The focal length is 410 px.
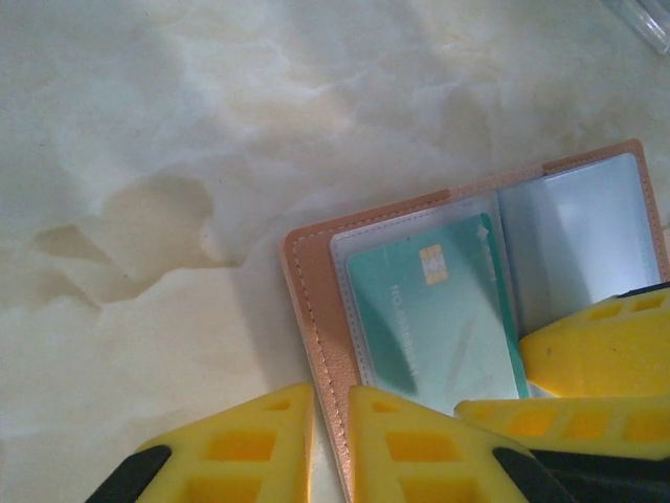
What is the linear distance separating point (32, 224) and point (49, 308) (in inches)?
0.75

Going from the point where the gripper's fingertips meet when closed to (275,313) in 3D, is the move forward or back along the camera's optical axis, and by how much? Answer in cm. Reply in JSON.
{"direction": "forward", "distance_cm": 1.8}

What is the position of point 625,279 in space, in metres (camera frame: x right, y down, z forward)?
(0.119, 0.010, 0.163)

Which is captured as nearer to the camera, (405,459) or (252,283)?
(405,459)

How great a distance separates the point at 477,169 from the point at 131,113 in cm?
10.7

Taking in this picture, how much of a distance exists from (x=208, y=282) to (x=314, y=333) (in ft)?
0.101

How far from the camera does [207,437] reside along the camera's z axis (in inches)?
2.65

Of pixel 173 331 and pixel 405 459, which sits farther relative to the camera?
pixel 173 331

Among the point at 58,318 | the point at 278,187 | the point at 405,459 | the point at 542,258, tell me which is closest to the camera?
the point at 405,459

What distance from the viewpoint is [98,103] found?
9.7cm

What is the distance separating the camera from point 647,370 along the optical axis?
0.113 m

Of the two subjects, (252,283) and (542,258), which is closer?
(252,283)

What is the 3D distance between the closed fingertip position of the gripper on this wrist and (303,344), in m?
0.024

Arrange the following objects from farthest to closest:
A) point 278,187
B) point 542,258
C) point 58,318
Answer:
point 542,258 > point 278,187 > point 58,318

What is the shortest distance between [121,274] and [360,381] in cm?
6.8

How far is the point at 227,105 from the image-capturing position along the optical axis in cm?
10.8

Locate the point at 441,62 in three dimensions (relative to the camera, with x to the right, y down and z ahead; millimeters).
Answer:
(37, -63, 135)

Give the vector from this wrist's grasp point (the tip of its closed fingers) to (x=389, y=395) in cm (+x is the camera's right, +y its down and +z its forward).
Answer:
(1.2, -0.6, -1.0)

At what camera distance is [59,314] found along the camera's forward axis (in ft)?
0.304

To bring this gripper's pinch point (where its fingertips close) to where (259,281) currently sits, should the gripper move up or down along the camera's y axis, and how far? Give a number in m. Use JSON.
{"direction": "up", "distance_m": 0.027}

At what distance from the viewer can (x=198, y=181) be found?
10.5cm

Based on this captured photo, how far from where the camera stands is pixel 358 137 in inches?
4.83

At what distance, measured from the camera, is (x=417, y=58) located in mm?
131

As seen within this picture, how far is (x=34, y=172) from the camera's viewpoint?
3.60 inches

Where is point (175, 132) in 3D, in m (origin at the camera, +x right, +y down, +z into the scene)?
(-0.038, -0.031, 0.103)

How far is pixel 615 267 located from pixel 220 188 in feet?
0.500

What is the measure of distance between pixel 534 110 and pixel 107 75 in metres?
0.140
